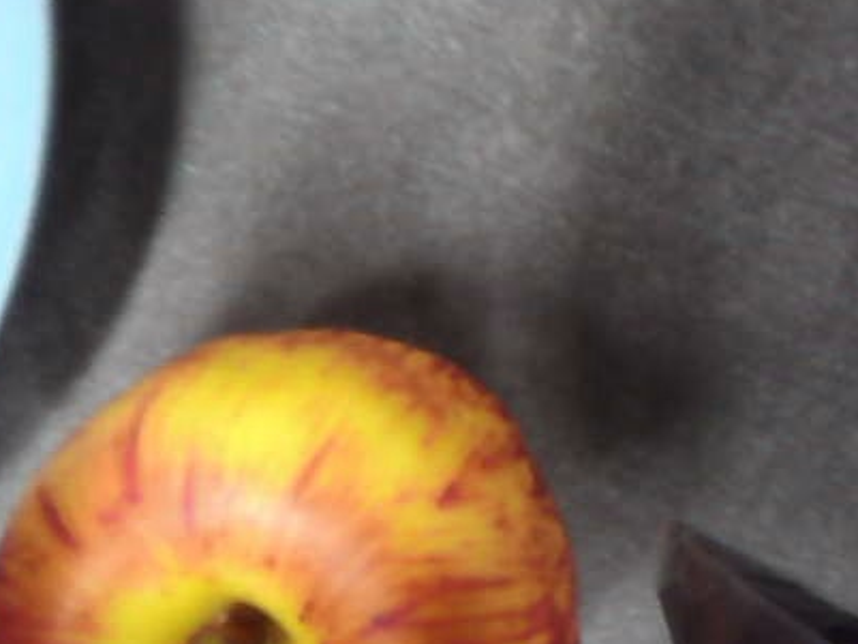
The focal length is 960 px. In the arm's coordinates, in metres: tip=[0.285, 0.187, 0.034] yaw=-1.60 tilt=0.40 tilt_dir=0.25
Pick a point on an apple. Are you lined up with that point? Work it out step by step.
Apple: pixel (283, 602)
Where the gripper would land: (330, 549)
Gap right in the image ≈ 0.000 m
Gap up in the image ≈ 0.001 m
Image right, in the arm's axes = (cos(yaw), sin(yaw)) = (cos(-1.60), sin(-1.60)) = (-0.029, -1.000)
Image up, in the arm's axes = (-sin(yaw), cos(yaw)) = (1.000, -0.029)
Move = gap right * image right + gap up * image up = 0.000 * (-0.029, -1.000) + 0.001 * (1.000, -0.029) = (0.001, 0.000) m
Goal = tip + move = (0.285, 0.187) + (0.001, 0.000) = (0.286, 0.187) m
Length of the move = sqrt(0.001^2 + 0.000^2) = 0.001 m
Lined up (within 0.02 m)? 0.001 < 0.02, so yes
